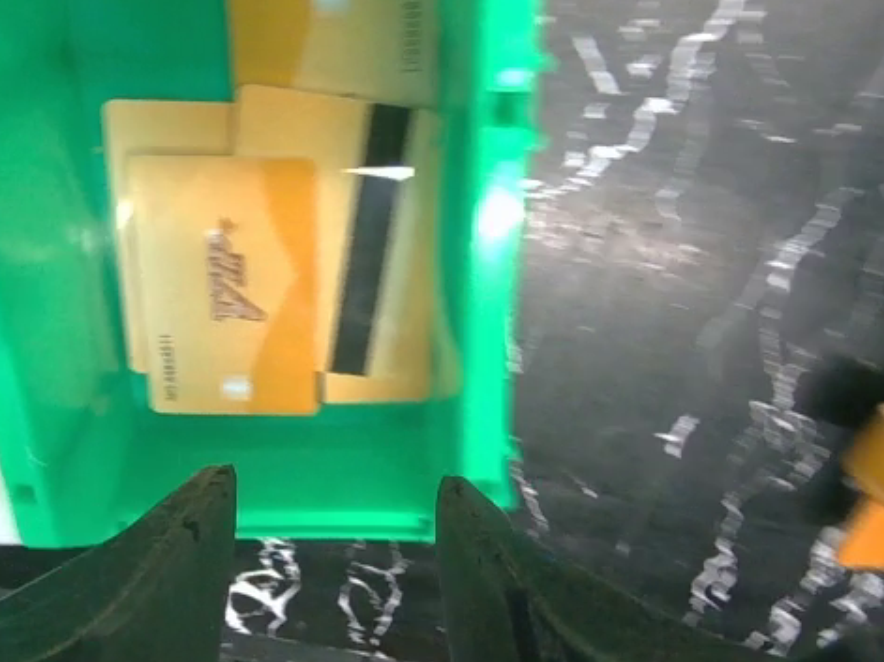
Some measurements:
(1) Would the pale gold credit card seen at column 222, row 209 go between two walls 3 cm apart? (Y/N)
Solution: N
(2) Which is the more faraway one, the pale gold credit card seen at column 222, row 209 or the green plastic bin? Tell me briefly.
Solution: The pale gold credit card is further away.
